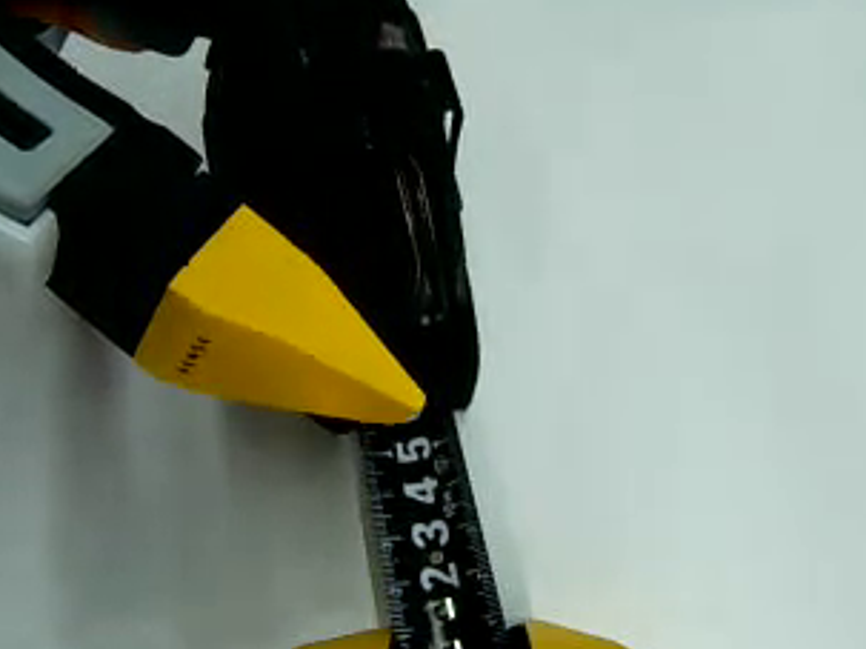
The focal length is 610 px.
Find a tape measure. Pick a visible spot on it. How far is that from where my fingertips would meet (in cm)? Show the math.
Where the fingertips would meet: pixel (476, 603), depth ≈ 12.5 cm
Tape measure: pixel (430, 558), depth ≈ 11.3 cm
Ahead = object depth − fingertip depth = 11.3 − 12.5 = -1.2 cm
Right of the fingertips ≈ -1.0 cm
Down from the fingertips ≈ -1.6 cm
Distance = √(ahead² + right² + down²) = √((-1.2)² + (-1.0)² + (-1.6)²) = 2.2 cm
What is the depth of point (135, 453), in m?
0.154
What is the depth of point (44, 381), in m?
0.168
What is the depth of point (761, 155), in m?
0.188
